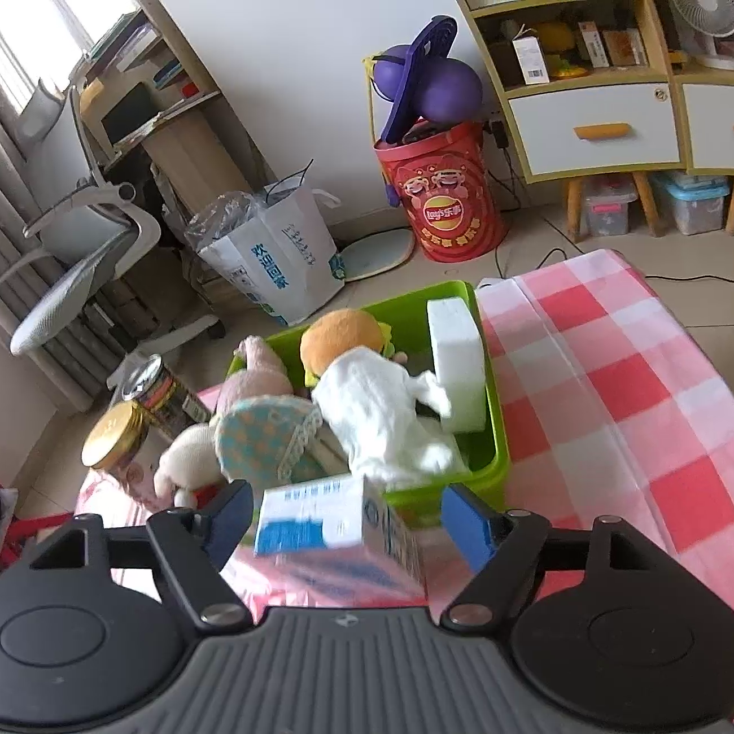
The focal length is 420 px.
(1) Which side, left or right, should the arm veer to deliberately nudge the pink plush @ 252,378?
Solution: left
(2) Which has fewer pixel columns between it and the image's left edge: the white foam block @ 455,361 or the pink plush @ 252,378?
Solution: the pink plush
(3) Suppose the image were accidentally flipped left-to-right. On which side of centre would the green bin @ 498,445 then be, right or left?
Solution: left
